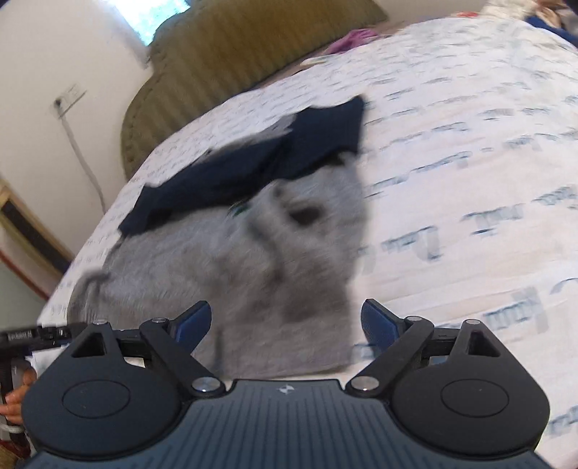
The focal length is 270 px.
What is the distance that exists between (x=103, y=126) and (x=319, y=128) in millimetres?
1045

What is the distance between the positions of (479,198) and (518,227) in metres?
0.04

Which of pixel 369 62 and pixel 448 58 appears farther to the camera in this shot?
pixel 369 62

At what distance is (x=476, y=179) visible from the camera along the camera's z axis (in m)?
0.16

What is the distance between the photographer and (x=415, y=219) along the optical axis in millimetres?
166

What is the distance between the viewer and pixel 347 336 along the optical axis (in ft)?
0.41

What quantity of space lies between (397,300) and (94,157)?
4.022 feet

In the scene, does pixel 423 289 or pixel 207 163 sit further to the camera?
pixel 207 163

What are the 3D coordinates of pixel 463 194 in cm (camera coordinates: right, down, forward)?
(12.2, -3.2, 15.6)

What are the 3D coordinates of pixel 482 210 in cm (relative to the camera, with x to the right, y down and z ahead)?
(12.7, -1.9, 14.0)

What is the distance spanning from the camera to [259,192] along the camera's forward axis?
0.27 meters

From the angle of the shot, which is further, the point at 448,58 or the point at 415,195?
the point at 448,58

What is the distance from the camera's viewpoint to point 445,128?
214 millimetres

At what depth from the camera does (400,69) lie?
374mm

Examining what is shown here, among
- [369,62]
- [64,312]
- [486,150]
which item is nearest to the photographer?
[486,150]

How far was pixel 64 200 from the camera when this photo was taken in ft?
2.84

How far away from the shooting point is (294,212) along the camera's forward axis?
223mm

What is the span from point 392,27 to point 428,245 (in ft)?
5.14

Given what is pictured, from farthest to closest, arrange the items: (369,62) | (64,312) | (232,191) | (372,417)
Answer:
(369,62) > (64,312) > (232,191) > (372,417)

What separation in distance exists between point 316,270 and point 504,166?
163 mm

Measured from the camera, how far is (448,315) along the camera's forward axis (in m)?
0.12

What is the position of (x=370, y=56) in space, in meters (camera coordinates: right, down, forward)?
(0.202, -0.441, 0.514)

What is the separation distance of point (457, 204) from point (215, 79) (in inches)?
48.16
